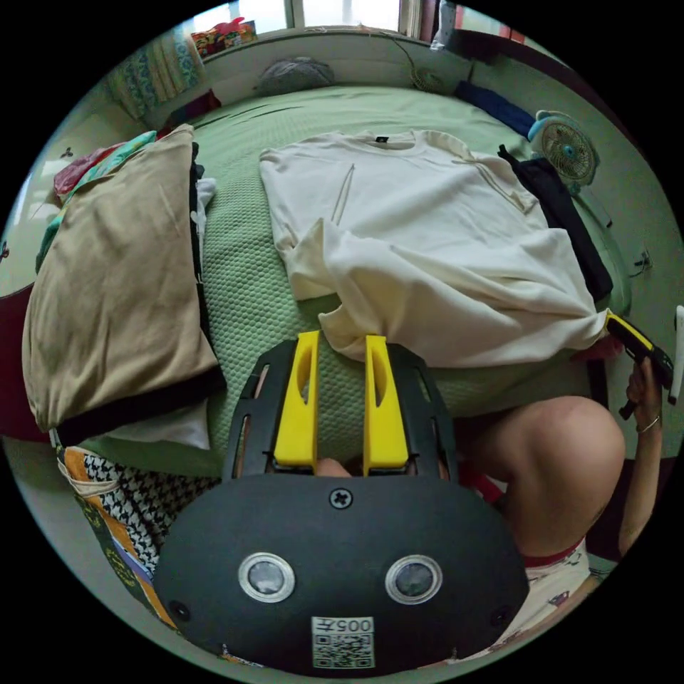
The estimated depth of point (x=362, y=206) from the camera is 21.5 cm.
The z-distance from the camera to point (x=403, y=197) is 21.7 cm.
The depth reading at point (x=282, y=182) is 21.5 cm.
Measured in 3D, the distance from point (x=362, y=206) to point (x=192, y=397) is 28.8 cm.
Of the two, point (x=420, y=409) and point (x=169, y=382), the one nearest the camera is point (x=420, y=409).
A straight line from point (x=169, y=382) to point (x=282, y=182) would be 28.0 cm long.
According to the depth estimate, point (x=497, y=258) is 20.5 cm from the camera.
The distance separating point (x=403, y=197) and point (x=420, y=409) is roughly 26.9 cm.
